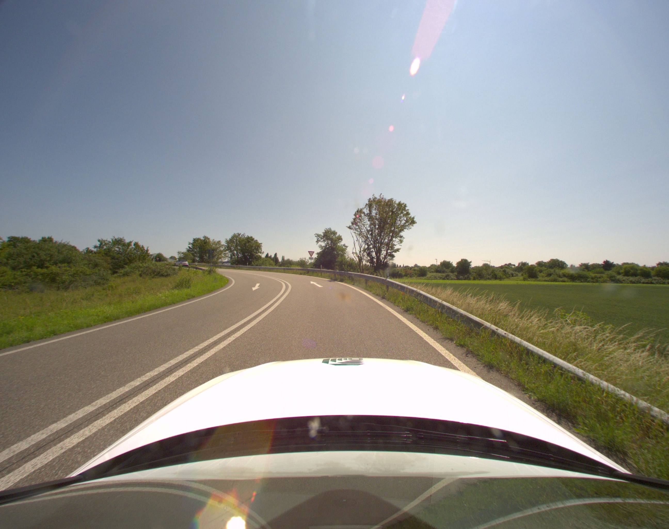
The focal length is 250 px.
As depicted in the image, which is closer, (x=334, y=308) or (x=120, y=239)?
(x=334, y=308)

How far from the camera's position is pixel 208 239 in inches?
2725

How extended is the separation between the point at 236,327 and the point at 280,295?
20.1 ft

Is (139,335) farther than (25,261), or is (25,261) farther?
(25,261)

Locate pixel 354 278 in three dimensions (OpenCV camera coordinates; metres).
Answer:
(1.07, 1.01, 17.19)

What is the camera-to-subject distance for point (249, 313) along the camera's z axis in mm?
7868

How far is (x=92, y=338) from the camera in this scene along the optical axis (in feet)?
18.4

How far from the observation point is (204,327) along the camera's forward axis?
245 inches

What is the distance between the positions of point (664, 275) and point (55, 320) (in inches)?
4973

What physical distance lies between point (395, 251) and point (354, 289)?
1201 centimetres

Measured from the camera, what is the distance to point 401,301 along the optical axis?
8.56 meters

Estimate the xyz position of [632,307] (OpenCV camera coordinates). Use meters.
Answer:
(26.29, 3.91, 22.44)

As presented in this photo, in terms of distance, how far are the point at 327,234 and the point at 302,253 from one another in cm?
469

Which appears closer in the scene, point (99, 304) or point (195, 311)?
point (195, 311)

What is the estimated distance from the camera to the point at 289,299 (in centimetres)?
1055

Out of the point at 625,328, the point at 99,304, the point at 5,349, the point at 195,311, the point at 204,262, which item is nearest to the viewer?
the point at 5,349

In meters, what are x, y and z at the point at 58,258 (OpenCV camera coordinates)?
(-25.02, -0.42, 22.33)

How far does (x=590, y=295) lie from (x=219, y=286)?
44077 millimetres

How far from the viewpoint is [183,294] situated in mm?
11874

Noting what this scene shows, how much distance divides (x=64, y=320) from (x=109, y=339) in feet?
11.9

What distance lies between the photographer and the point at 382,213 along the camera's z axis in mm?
23763

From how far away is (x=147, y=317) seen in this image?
779 cm

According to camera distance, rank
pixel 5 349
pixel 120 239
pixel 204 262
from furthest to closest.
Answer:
pixel 204 262 > pixel 120 239 > pixel 5 349
